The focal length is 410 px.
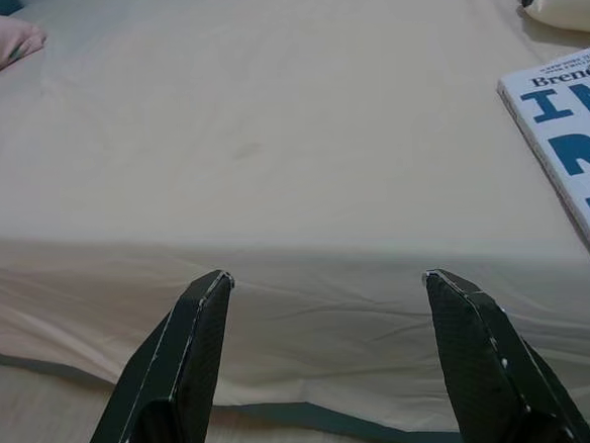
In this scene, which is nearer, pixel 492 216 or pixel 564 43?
pixel 492 216

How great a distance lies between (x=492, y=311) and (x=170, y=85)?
0.55 meters

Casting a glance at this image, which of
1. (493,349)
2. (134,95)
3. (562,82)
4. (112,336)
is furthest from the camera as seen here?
(134,95)

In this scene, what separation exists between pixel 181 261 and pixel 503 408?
31.2cm

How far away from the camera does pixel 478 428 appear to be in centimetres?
8.0

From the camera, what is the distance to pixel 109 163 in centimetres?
45.8

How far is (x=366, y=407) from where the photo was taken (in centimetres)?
38.7

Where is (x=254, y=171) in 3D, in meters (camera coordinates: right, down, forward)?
(-0.037, -0.046, 0.376)

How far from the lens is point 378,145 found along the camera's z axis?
34.7 centimetres

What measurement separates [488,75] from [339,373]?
0.973ft

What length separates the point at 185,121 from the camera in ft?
1.55

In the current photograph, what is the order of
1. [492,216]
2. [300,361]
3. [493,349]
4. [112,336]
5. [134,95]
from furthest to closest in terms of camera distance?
1. [134,95]
2. [112,336]
3. [300,361]
4. [492,216]
5. [493,349]

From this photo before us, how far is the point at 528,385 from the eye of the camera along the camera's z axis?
6.9cm

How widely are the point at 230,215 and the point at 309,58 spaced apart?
250mm

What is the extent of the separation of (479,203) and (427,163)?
5.5cm

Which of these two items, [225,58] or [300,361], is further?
[225,58]

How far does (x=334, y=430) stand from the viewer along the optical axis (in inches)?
23.51

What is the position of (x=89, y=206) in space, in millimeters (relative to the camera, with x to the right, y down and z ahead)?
(-207, -15, 416)

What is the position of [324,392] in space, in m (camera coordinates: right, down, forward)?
(0.029, 0.166, 0.400)

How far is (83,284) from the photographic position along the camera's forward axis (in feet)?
1.40

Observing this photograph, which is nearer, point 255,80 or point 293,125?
point 293,125

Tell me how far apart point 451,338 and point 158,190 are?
0.35m

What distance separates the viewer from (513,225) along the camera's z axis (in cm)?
25.8
